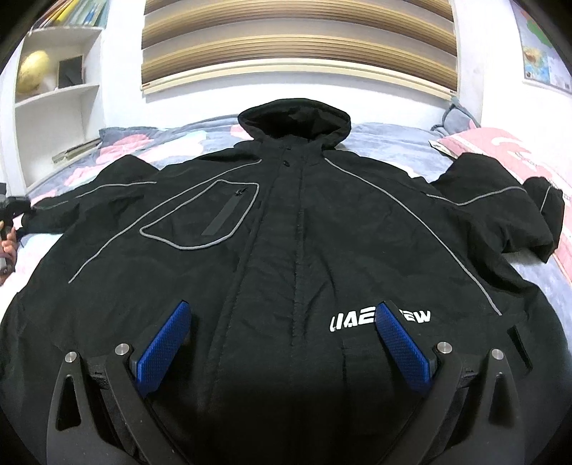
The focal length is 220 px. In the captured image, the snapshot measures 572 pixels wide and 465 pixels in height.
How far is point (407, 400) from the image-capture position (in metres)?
0.074

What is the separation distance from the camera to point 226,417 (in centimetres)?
7.6

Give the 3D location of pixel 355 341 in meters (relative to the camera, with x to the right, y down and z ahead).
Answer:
(0.038, 0.057, 0.109)

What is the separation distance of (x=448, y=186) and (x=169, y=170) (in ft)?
1.526

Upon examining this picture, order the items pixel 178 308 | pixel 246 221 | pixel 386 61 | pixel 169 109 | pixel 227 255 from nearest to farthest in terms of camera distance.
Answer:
pixel 178 308 < pixel 227 255 < pixel 246 221 < pixel 386 61 < pixel 169 109

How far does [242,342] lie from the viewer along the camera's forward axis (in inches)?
4.47

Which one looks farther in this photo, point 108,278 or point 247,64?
point 247,64

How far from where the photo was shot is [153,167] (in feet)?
1.129

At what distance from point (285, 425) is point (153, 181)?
336 mm

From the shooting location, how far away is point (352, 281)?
0.147 metres

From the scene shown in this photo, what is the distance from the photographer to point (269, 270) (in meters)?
0.162

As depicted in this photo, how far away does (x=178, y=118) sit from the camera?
77.3 cm

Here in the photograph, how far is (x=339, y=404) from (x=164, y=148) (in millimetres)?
683

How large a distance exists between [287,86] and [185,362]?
0.885m

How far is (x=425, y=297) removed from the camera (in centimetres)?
12.7

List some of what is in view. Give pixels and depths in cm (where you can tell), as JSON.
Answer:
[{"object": "slatted wooden headboard", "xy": [297, 47]}, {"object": "pink pillow", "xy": [501, 143]}, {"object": "large black hooded jacket", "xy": [286, 250], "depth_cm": 18.0}]

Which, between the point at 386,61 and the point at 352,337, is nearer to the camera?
the point at 352,337

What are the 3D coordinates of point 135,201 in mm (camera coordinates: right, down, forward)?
(-200, -49, 243)
